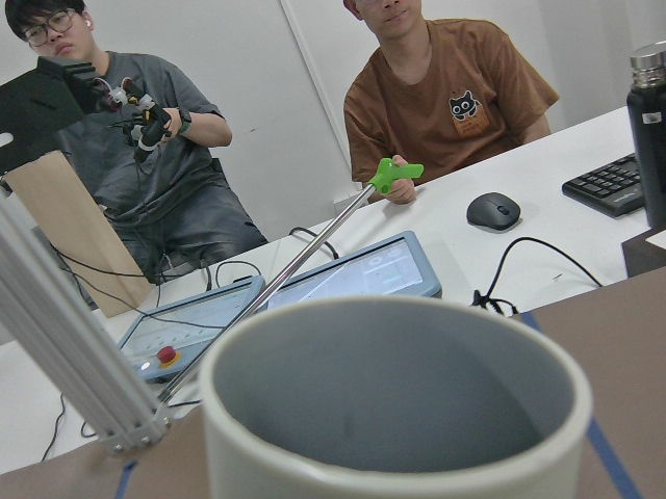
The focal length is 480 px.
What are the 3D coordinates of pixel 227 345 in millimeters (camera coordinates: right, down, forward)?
(-29, 27, 132)

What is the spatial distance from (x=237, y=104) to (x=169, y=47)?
373 mm

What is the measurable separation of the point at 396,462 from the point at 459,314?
55 mm

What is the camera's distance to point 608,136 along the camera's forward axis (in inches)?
36.55

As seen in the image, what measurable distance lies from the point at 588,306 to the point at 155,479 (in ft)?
1.366

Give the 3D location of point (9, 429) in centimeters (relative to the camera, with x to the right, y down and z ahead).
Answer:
(-59.5, 33.4, 87.7)

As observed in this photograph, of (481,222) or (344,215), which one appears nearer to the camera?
(481,222)

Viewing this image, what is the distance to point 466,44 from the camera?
1163mm

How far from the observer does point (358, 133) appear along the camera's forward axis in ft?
4.275

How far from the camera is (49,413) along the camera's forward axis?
0.873m

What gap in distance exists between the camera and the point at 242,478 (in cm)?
9.1

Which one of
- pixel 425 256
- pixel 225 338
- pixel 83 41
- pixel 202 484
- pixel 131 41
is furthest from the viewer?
pixel 131 41

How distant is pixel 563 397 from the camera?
0.117 m

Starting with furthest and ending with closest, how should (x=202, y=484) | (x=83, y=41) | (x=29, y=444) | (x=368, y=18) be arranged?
(x=83, y=41) → (x=368, y=18) → (x=29, y=444) → (x=202, y=484)

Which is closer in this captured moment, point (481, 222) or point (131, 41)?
point (481, 222)

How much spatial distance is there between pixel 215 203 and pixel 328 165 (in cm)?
101.8

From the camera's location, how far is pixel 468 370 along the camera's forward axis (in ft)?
0.469

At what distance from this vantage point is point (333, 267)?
2.786 ft

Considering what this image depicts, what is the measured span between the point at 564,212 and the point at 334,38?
64.48 inches

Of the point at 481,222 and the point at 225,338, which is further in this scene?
the point at 481,222

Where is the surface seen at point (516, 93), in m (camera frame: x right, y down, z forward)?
(0.441, -0.375, 1.164)

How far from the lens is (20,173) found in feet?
3.362

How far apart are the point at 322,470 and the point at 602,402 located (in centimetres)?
31.7
